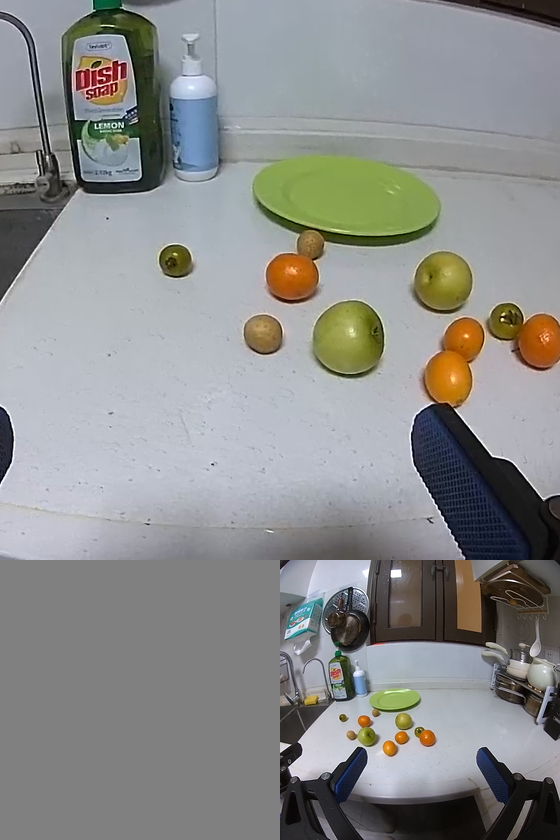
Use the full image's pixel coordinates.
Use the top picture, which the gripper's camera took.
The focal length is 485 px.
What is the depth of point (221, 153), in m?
0.679
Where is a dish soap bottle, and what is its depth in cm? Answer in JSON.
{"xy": [111, 102], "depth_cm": 52.9}
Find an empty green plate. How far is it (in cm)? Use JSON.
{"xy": [345, 204], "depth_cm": 54.5}
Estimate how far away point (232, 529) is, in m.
0.227
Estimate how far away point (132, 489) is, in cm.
24.9
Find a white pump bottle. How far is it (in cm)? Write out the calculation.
Position in the image: (193, 119)
Edge pixels: (168, 108), (217, 106)
Span in the image = √((217 - 168)² + (108 - 106)²) = 49 px
True span ≈ 6.0 cm
Distance = focal length · true span / span in the image = 485 · 6.0 / 49 = 59.4 cm
